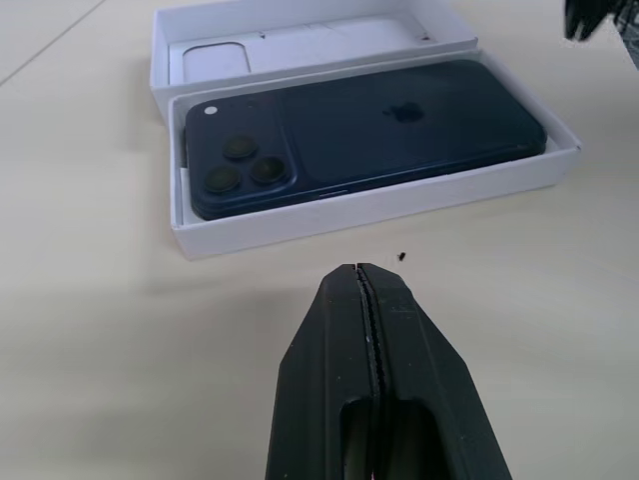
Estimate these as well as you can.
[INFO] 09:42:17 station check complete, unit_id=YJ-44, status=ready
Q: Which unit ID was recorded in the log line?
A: The recorded unit ID is YJ-44.
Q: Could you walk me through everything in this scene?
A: A dark blue phone lies face down in a shallow white box on a pale surface, with another white box part right behind it. The black jaws of a gripper reach in from the bottom, and a small dark speck sits on the surface just beyond their tips. Part of something dark is also visible in the top right corner.
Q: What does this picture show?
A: It shows a closed black gripper pointing toward a dark blue phone resting in a white box on a light-coloured surface.
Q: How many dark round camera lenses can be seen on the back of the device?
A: There are three dark round lenses.
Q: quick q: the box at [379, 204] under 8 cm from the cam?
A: no
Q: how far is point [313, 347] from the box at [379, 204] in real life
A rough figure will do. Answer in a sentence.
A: I'd say 10 cm.
